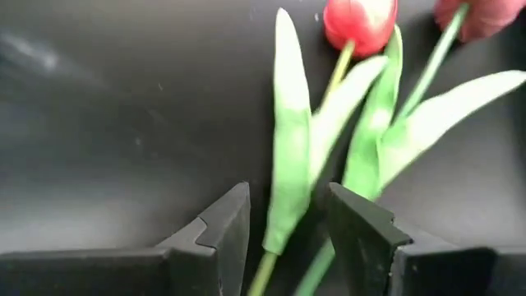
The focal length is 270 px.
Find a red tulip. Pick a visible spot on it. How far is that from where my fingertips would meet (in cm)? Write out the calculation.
Where the fingertips would meet: at (294, 193), depth ≈ 10.9 cm
Red tulip: at (360, 23), depth ≈ 10.9 cm
Ahead = object depth − fingertip depth = 10.9 − 10.9 = 0.0 cm
Right of the fingertips ≈ 2.7 cm
Down from the fingertips ≈ -7.0 cm
Total distance = √(ahead² + right² + down²) = √(0.0² + 2.7² + (-7.0)²) = 7.5 cm
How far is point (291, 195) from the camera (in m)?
0.104
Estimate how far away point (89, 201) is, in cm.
11.8
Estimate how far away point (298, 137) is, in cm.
10.5
